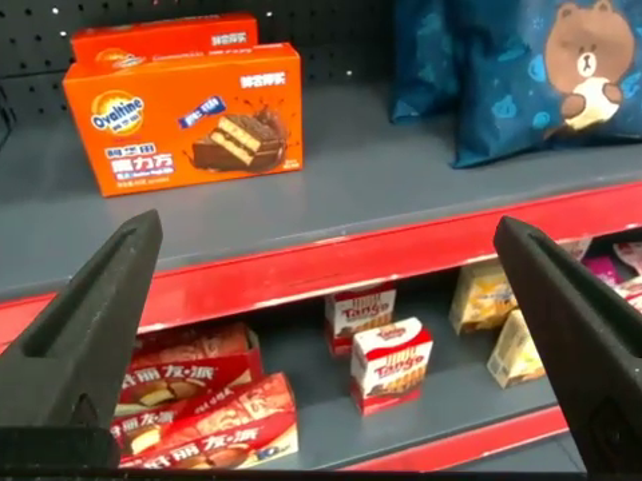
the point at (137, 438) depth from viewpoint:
51 cm
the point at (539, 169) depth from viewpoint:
39 cm
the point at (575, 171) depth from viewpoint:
39 cm
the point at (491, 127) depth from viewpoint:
38 cm
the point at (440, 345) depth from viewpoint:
74 cm
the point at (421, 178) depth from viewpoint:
39 cm
